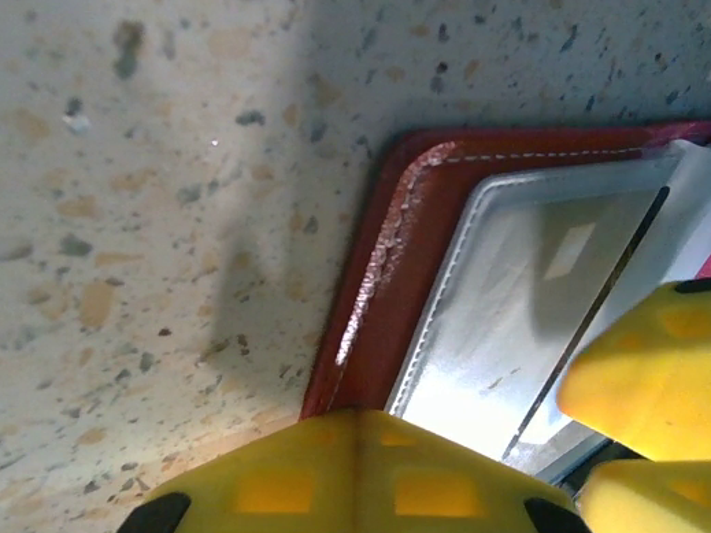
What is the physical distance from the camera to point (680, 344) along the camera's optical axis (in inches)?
4.50

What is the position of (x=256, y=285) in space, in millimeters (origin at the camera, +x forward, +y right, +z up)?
(63, -12, -2)

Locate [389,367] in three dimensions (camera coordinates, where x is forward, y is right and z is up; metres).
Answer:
(0.089, 0.006, -0.017)

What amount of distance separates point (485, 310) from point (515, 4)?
5.1 centimetres

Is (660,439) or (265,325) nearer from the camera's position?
(265,325)

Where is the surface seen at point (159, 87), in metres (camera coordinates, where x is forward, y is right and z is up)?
(0.042, -0.016, 0.015)

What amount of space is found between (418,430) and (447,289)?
0.071ft

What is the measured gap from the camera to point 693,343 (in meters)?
0.113

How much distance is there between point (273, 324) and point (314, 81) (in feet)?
0.106

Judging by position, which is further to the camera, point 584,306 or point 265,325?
point 584,306

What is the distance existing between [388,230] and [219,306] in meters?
0.023

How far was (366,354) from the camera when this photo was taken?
0.082 meters

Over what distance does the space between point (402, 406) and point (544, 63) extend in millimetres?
61

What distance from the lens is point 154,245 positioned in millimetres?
51

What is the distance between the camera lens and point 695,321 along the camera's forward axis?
0.119 metres

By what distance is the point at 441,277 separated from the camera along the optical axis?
0.264 feet

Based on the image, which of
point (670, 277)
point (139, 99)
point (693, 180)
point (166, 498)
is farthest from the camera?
point (670, 277)

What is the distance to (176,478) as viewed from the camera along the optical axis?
0.221ft

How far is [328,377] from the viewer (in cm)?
8.1

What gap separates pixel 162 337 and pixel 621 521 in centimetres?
8.2

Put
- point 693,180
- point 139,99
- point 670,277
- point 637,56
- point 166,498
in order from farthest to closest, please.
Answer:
point 670,277 → point 693,180 → point 637,56 → point 166,498 → point 139,99

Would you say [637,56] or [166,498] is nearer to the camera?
[166,498]

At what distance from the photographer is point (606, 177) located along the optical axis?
9.3 centimetres
